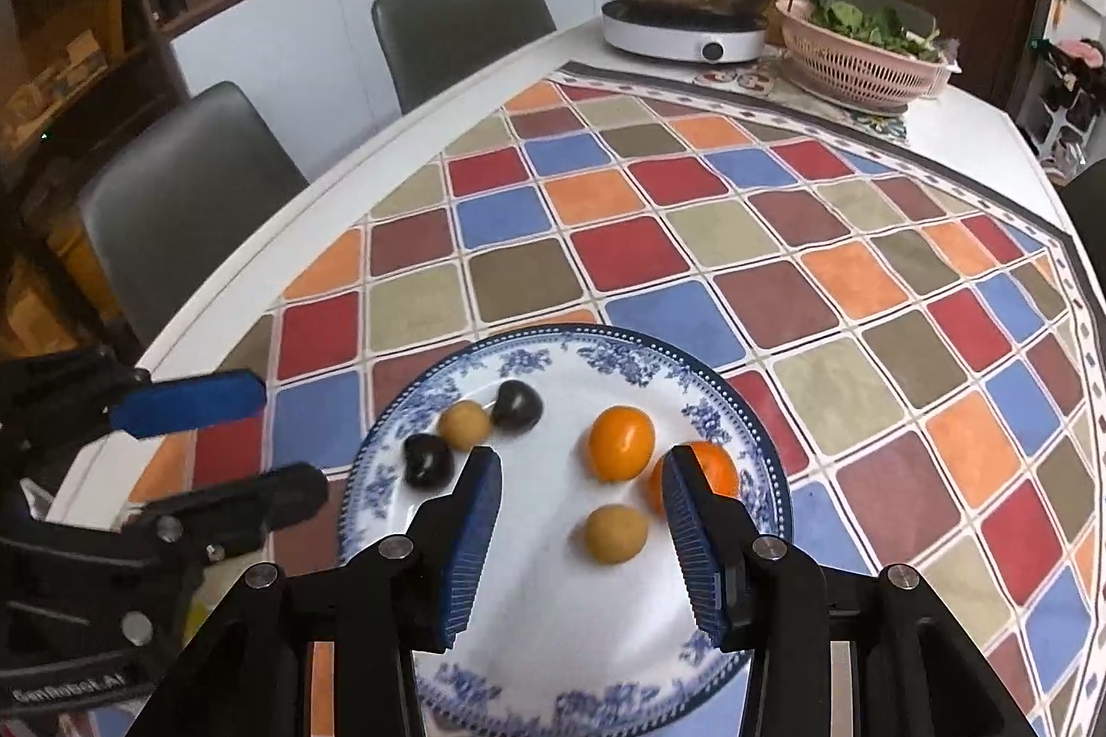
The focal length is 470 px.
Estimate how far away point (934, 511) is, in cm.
19.2
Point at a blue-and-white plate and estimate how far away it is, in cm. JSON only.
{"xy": [575, 708], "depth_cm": 14.8}
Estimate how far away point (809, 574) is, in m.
0.067
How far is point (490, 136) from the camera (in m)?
0.446
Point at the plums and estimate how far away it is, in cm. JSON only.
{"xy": [427, 461], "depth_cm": 20.8}
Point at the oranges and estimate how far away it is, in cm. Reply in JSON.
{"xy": [622, 442], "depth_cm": 20.8}
